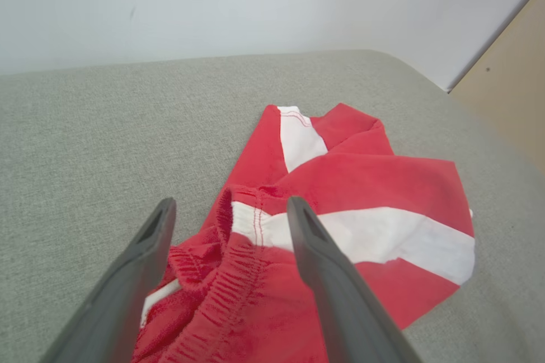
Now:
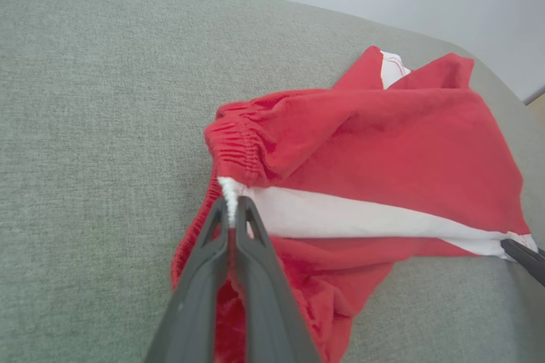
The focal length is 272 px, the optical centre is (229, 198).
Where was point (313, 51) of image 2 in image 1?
[209, 131]
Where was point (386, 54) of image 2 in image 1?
[283, 109]
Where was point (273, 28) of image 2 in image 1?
[164, 116]
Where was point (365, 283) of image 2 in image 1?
out of view
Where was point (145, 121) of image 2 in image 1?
[9, 305]
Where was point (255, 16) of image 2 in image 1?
[144, 105]
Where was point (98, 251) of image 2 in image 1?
out of view
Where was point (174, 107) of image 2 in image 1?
[43, 274]
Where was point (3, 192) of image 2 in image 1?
out of view
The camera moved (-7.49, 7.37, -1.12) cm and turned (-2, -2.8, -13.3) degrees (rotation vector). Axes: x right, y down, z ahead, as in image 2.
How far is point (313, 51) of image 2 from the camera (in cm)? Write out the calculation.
Same point in image 1: (209, 131)
Lens distortion: small
Corrected for the turn = (209, 131) rotated by (2, 2.8, 13.3) degrees = (239, 120)
Disparity in x = 239 - 313 = -74 px
Pixels from centre = 239 - 229 = 10 px
Depth = (focal length * move right - pixels from centre * move ahead) / disparity = (272 * (-7.49) - 10 * (-1.12)) / (-74) = (-2037.28 - (-11.2)) / (-74) = -2026.08 / (-74) = 27.4 cm
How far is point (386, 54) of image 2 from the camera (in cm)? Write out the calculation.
Same point in image 1: (283, 109)
Lens distortion: small
Corrected for the turn = (283, 109) rotated by (2, 2.8, 13.3) degrees = (318, 114)
Disparity in x = 318 - 386 = -68 px
Pixels from centre = 318 - 229 = 89 px
Depth = (focal length * move right - pixels from centre * move ahead) / disparity = (272 * (-7.49) - 89 * (-1.12)) / (-68) = (-2037.28 - (-99.68)) / (-68) = -1937.6 / (-68) = 28.5 cm
